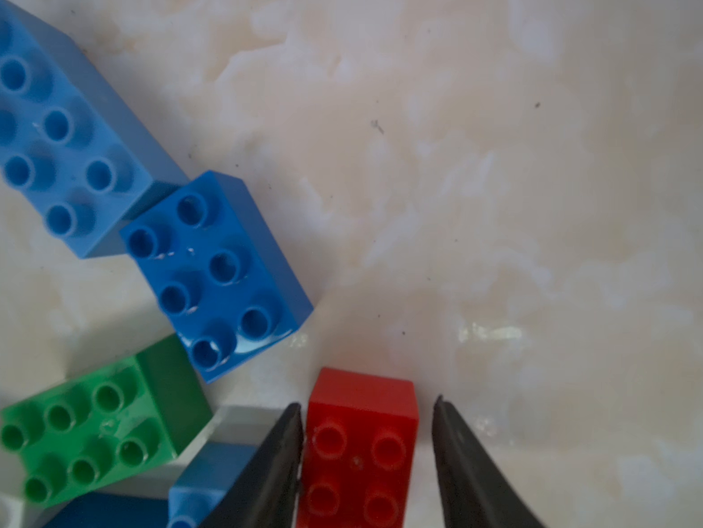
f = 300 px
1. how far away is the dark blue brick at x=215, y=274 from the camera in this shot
3.3 inches
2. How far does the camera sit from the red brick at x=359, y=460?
3.2 inches
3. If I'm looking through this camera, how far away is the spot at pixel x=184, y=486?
3.9 inches
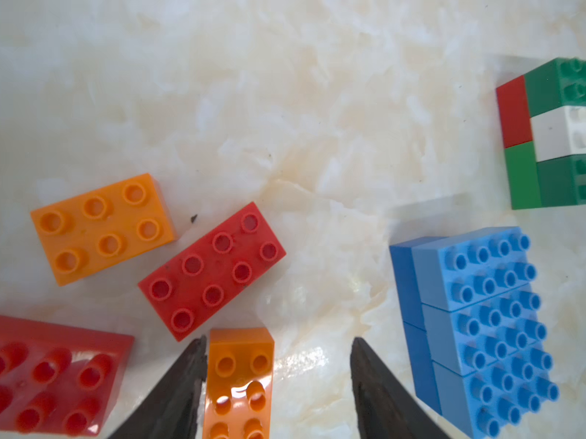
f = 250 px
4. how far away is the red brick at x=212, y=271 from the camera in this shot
4.6 inches
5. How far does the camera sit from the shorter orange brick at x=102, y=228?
4.0 inches
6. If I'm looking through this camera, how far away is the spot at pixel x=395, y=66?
7.1 inches
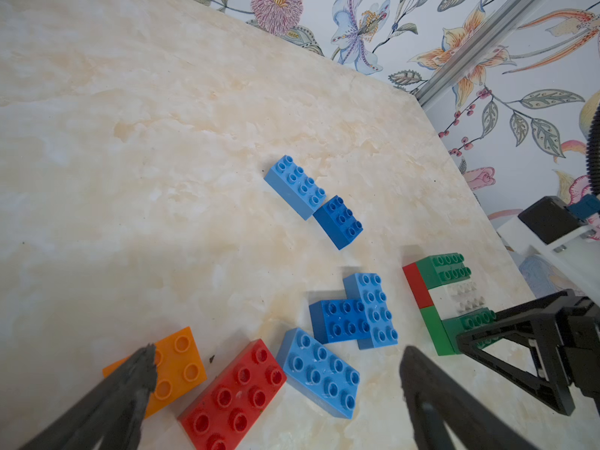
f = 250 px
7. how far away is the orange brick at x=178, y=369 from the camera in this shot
5.6 inches
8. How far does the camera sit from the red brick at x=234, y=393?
6.0 inches
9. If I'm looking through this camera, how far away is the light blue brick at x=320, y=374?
7.2 inches
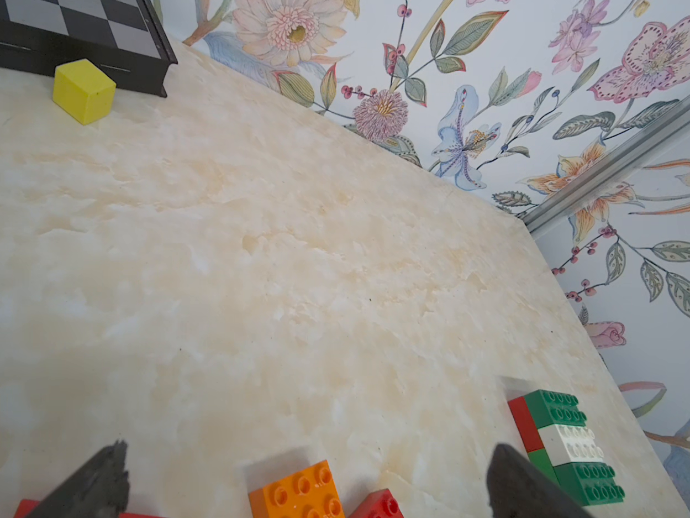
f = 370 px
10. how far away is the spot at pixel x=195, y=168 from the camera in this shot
12.9 inches
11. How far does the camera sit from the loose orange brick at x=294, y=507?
8.1 inches
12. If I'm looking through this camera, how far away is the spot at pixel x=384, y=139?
24.7 inches
